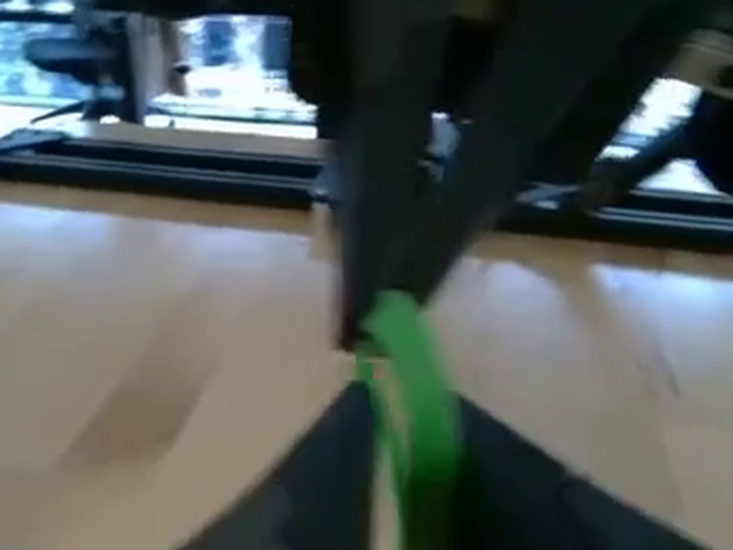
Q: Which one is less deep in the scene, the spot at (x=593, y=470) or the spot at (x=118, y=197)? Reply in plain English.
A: The spot at (x=593, y=470) is closer.
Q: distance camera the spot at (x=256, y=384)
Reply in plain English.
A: 14.6 in, roughly.
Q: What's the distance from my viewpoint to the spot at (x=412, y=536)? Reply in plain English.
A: It's about 3.5 in away.
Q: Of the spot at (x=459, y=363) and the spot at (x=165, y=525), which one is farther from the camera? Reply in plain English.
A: The spot at (x=459, y=363).
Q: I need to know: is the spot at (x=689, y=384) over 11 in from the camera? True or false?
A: True.
